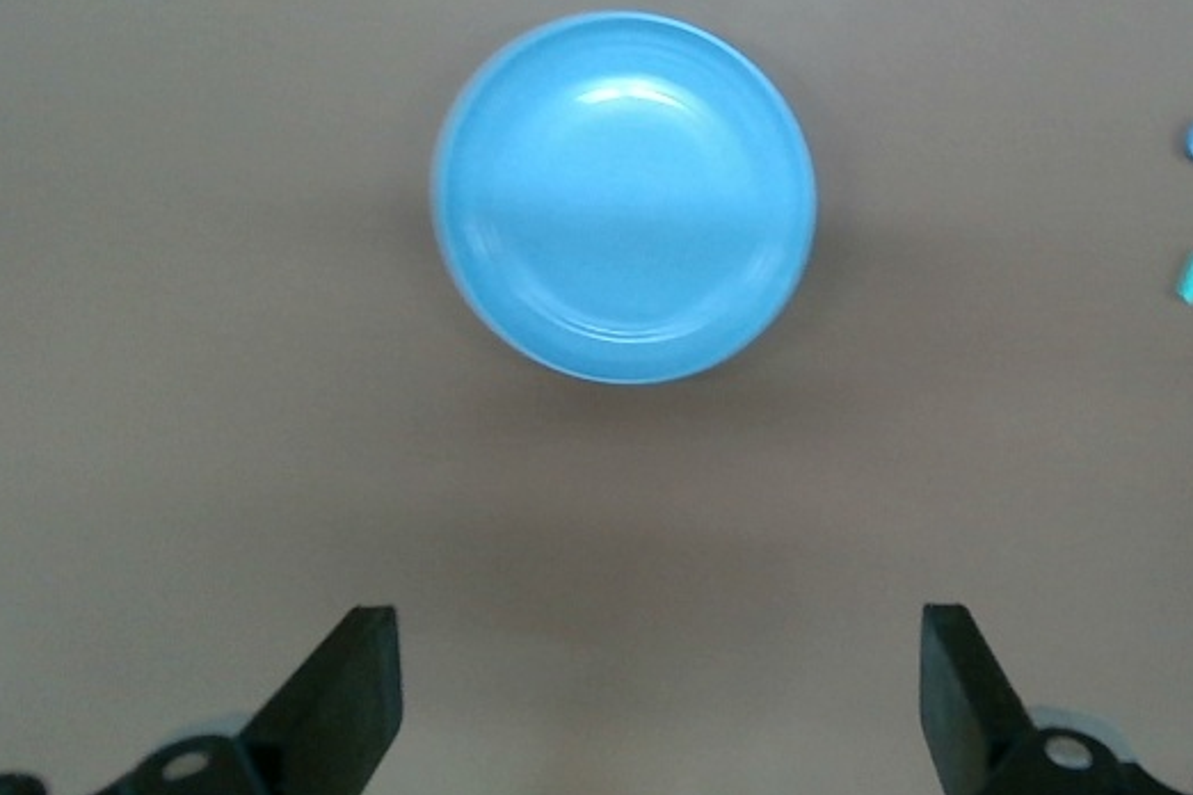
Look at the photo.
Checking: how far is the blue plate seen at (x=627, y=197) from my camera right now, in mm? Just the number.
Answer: 481
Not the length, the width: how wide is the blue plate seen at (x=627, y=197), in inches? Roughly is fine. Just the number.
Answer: 8
